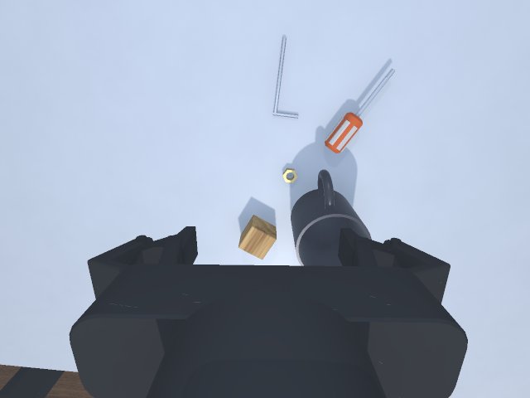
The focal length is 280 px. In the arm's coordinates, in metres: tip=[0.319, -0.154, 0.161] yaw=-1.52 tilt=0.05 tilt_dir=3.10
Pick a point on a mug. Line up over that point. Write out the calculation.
Mug: at (324, 230)
Going straight down, the gripper lands at: (269, 157)
Offset right in the picture ~ 0.076 m
Offset up in the picture ~ -0.100 m
Picture right, in the arm's axes = (cos(yaw), sin(yaw)) = (cos(-1.52), sin(-1.52)) = (0.051, -0.999)
Picture up, in the arm's axes = (-sin(yaw), cos(yaw)) = (0.999, 0.051)
Move = offset right * picture right + offset up * picture up = 0.076 * (0.051, -0.999) + (-0.100) * (0.999, 0.051) = (-0.096, -0.081) m
New position = tip + move = (0.319, -0.154) + (-0.096, -0.081) = (0.223, -0.235) m
Distance to move = sqrt((-0.096)**2 + (-0.081)**2) = 0.126 m
Lined up to begin with (within 0.02 m)? 0.126 >= 0.02, so no
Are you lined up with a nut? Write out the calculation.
Nut: at (290, 179)
Going straight down, the gripper lands at: (269, 157)
Offset right in the picture ~ 0.027 m
Offset up in the picture ~ -0.027 m
Picture right, in the arm's axes = (cos(yaw), sin(yaw)) = (cos(-1.52), sin(-1.52)) = (0.051, -0.999)
Picture up, in the arm's axes = (-sin(yaw), cos(yaw)) = (0.999, 0.051)
Move = offset right * picture right + offset up * picture up = 0.027 * (0.051, -0.999) + (-0.027) * (0.999, 0.051) = (-0.026, -0.028) m
New position = tip + move = (0.319, -0.154) + (-0.026, -0.028) = (0.293, -0.182) m
Distance to move = sqrt((-0.026)**2 + (-0.028)**2) = 0.038 m
Lined up (within 0.02 m)? 0.038 >= 0.02, so no
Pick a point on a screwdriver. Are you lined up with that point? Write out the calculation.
Screwdriver: at (351, 123)
Going straight down, the gripper lands at: (269, 157)
Offset right in the picture ~ 0.091 m
Offset up in the picture ~ 0.044 m
Picture right, in the arm's axes = (cos(yaw), sin(yaw)) = (cos(-1.52), sin(-1.52)) = (0.051, -0.999)
Picture up, in the arm's axes = (-sin(yaw), cos(yaw)) = (0.999, 0.051)
Move = offset right * picture right + offset up * picture up = 0.091 * (0.051, -0.999) + 0.044 * (0.999, 0.051) = (0.049, -0.089) m
New position = tip + move = (0.319, -0.154) + (0.049, -0.089) = (0.368, -0.243) m
Distance to move = sqrt(0.049**2 + (-0.089)**2) = 0.102 m
Lined up (within 0.02 m)? 0.102 >= 0.02, so no
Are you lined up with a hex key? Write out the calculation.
Hex key: at (279, 84)
Going straight down, the gripper lands at: (269, 157)
Offset right in the picture ~ 0.011 m
Offset up in the picture ~ 0.084 m
Picture right, in the arm's axes = (cos(yaw), sin(yaw)) = (cos(-1.52), sin(-1.52)) = (0.051, -0.999)
Picture up, in the arm's axes = (-sin(yaw), cos(yaw)) = (0.999, 0.051)
Move = offset right * picture right + offset up * picture up = 0.011 * (0.051, -0.999) + 0.084 * (0.999, 0.051) = (0.084, -0.007) m
New position = tip + move = (0.319, -0.154) + (0.084, -0.007) = (0.403, -0.161) m
Distance to move = sqrt(0.084**2 + (-0.007)**2) = 0.084 m
Lined up (within 0.02 m)? 0.084 >= 0.02, so no
